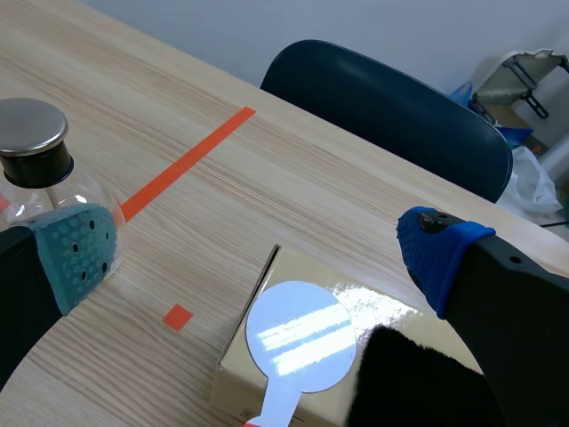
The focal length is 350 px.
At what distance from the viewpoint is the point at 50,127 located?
0.213 meters

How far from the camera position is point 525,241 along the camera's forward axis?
0.489m

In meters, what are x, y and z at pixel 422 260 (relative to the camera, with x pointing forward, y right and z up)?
(0.103, 0.040, -0.015)

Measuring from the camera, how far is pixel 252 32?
106.6cm

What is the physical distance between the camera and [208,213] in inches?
15.46

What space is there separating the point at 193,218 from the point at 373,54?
1152mm

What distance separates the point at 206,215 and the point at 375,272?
0.200 metres

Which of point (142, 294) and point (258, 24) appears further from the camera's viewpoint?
point (258, 24)

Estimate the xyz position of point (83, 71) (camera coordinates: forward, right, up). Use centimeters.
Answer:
(50.7, -30.5, 20.6)

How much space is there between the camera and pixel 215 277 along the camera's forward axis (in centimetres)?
34.3

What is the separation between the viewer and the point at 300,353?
20.9cm

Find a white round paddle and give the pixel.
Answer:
(301,334)

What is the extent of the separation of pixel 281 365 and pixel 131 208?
25.5 cm

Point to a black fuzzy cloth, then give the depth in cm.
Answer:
[409, 378], 21.3 cm

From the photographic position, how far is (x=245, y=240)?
0.380m

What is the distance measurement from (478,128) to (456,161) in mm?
61

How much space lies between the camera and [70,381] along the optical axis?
259 millimetres

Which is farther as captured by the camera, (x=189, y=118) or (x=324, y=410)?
(x=189, y=118)

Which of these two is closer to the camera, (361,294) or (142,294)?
(361,294)
